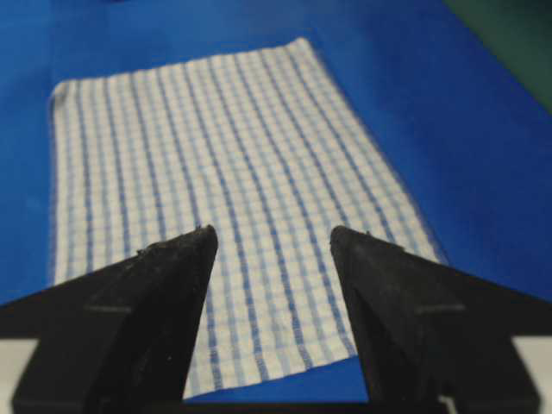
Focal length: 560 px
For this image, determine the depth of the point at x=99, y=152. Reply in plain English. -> Maybe 49.6 centimeters.
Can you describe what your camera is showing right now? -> A pale cloth with blue stripes lies spread out on a blue surface, with two dark gripper fingers in the foreground and a green area in the top right corner.
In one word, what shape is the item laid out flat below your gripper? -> Rectangular
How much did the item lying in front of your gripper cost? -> I can't tell from the photo.
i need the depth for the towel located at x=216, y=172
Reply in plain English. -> Around 46.9 centimeters.
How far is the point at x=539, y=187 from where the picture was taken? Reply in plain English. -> 43.3 centimeters.
